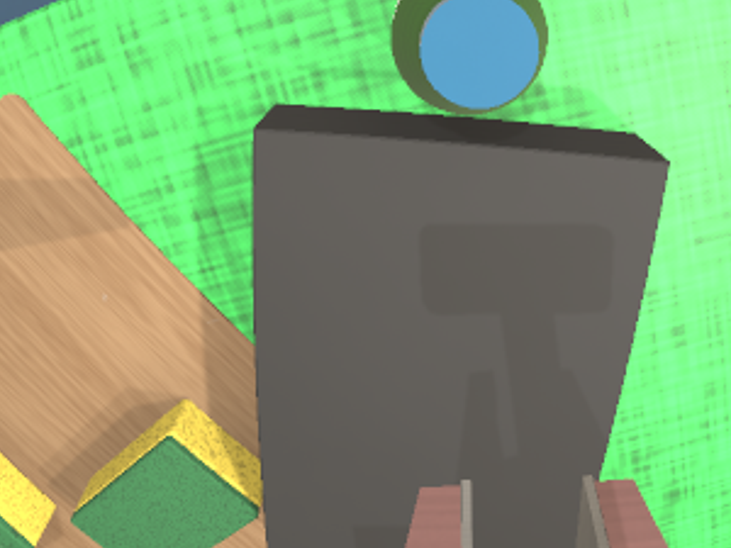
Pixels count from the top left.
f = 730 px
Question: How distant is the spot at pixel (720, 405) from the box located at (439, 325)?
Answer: 17.0 centimetres

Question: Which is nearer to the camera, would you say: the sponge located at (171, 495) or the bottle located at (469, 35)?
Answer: the bottle

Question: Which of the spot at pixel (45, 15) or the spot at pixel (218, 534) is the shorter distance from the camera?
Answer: the spot at pixel (45, 15)

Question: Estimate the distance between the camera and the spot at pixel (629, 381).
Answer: 32.8 centimetres

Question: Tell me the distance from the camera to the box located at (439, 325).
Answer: 26.8 centimetres

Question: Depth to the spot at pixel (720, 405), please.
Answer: 33.3 centimetres

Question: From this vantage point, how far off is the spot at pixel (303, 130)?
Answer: 24.3 centimetres

